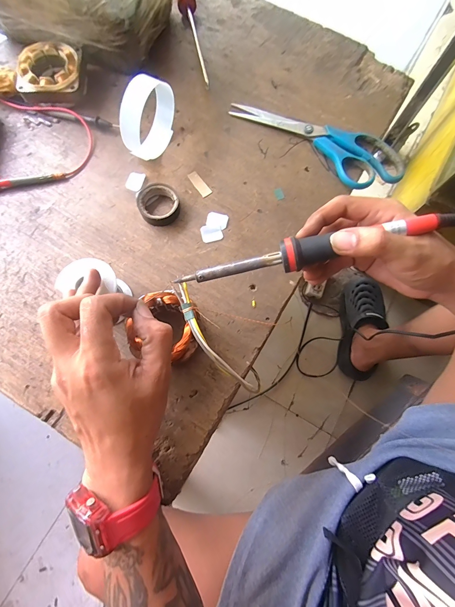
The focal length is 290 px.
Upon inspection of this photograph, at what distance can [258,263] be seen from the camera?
25.2 centimetres

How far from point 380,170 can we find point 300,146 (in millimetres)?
106

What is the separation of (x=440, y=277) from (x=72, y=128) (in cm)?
45.1

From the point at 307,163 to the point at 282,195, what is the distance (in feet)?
0.193

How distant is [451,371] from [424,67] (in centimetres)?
145.6

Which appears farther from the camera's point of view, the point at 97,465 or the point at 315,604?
the point at 315,604

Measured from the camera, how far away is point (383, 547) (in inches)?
11.50

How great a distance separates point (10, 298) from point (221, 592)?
0.424m

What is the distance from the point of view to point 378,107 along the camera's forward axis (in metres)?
0.395

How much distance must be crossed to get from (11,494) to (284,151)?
118.3cm

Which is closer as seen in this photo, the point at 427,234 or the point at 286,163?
the point at 427,234

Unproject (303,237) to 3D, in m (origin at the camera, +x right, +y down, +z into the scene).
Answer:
(0.065, -0.057, 0.246)

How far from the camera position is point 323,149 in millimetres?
369

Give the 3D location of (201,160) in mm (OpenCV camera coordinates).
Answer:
(-34, -183, 368)

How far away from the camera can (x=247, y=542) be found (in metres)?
0.386

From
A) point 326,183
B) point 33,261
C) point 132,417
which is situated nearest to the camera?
point 132,417

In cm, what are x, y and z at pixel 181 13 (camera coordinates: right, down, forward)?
(-6.8, -43.1, 42.7)

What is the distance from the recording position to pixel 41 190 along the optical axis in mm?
349

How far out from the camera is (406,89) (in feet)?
1.361

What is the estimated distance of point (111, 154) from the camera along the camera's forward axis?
36.7 cm

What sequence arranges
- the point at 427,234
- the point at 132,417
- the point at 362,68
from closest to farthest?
the point at 132,417
the point at 427,234
the point at 362,68

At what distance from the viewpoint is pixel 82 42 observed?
0.368m

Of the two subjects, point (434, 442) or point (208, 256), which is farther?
point (434, 442)
